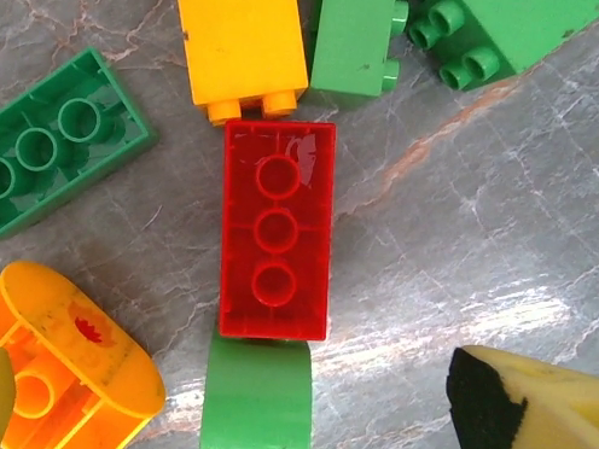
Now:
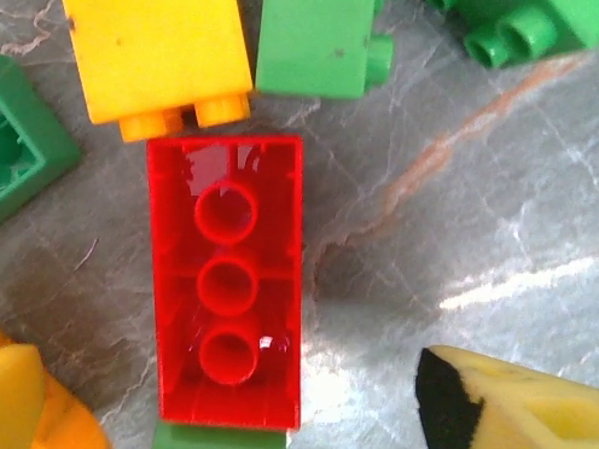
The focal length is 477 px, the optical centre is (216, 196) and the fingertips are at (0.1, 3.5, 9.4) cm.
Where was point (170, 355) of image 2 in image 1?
[230, 284]
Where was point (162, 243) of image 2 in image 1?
[230, 197]
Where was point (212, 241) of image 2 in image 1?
[267, 197]
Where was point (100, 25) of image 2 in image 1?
[207, 38]
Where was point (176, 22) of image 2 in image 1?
[260, 39]
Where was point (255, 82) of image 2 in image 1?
[310, 82]
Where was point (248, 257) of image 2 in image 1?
[291, 211]
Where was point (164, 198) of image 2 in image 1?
[233, 165]
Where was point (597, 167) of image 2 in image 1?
[526, 163]
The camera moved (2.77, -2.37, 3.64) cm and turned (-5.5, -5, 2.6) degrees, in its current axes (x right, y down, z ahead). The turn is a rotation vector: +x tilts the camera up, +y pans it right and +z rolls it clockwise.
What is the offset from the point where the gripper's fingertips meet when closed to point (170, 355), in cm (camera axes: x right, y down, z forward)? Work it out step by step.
Same point in image 1: (230, 284)
Lens distortion: small
Without the rotation = (230, 284) rotated by (5.5, 5, -2.6) degrees = (274, 236)
Disparity in y = 236 - 355 = -119 px
Pixels from centre = 236 - 196 = 40 px
Depth = (focal length * move down - pixels from centre * move ahead) / disparity = (477 * (-2.37) - 40 * 3.64) / (-119) = (-1130.49 - 145.6) / (-119) = -1276.09 / (-119) = 10.7 cm
Right of the camera = (x - centre x) * depth / focal length = (170 - 216) * 10.7 / 477 = -1.0 cm
Down from the camera = (y - centre y) * depth / focal length = (355 - 196) * 10.7 / 477 = 3.6 cm
Offset = (right, down, depth) - fingertips = (-1.0, 3.6, 10.7) - (0.1, 3.5, 9.4) = (-1.1, 0.1, 1.3) cm
Is that point where the fingertips would close? maybe
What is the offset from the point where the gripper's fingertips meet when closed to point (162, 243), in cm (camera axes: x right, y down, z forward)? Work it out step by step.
Same point in image 1: (230, 197)
Lens distortion: small
Without the rotation = (230, 197) rotated by (5.5, 5, -2.6) degrees = (271, 149)
Disparity in x = 271 - 162 = 109 px
Pixels from centre = 271 - 216 = 55 px
Depth = (focal length * move right - pixels from centre * move ahead) / disparity = (477 * 2.77 - 55 * 3.64) / 109 = (1321.29 - 200.2) / 109 = 1121.09 / 109 = 10.3 cm
Right of the camera = (x - centre x) * depth / focal length = (162 - 216) * 10.3 / 477 = -1.2 cm
Down from the camera = (y - centre y) * depth / focal length = (243 - 196) * 10.3 / 477 = 1.0 cm
Offset = (right, down, depth) - fingertips = (-1.2, 1.0, 10.3) - (0.1, 3.5, 9.4) = (-1.3, -2.5, 0.9) cm
Is that point where the fingertips would close? no
